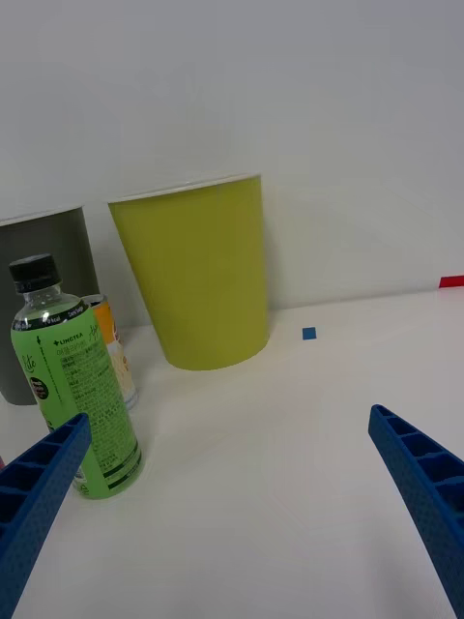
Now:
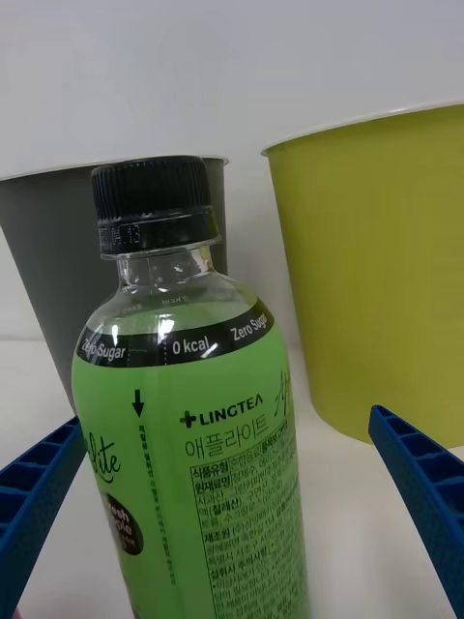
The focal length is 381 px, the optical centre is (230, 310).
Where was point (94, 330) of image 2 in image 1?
[18, 320]
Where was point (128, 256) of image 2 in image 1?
[27, 293]
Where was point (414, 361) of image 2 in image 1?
[203, 318]
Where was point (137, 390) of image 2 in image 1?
[37, 336]
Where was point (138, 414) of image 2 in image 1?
[39, 343]
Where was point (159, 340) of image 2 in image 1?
[43, 320]
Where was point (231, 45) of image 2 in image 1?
[80, 113]
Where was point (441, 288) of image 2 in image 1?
[206, 278]
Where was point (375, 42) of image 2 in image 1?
[176, 116]
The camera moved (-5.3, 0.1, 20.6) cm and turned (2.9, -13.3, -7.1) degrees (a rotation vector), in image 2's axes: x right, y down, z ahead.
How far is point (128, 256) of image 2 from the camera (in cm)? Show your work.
Match in image 1: (27, 293)
Lens distortion: small
Corrected for the turn = (27, 293) rotated by (-2.9, 13.3, 7.1) degrees = (132, 295)
Shift in y = 295 - 256 = 39 px
Pixels from centre = 295 - 310 = -15 px
Depth = (focal length * move down - pixels from centre * move ahead) / shift = (381 * 0.1 - (-15) * 20.6) / 39 = (38.1 - (-309)) / 39 = 347.1 / 39 = 8.9 cm
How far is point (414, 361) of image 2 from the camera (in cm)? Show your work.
Match in image 1: (203, 318)
Lens distortion: small
Corrected for the turn = (203, 318) rotated by (-2.9, 13.3, 7.1) degrees = (290, 340)
Shift in x = 290 - 414 = -124 px
Pixels from centre = 290 - 230 = 60 px
Depth = (focal length * move right - pixels from centre * move ahead) / shift = (381 * (-5.3) - 60 * 20.6) / (-124) = (-2019.3 - 1236) / (-124) = -3255.3 / (-124) = 26.3 cm
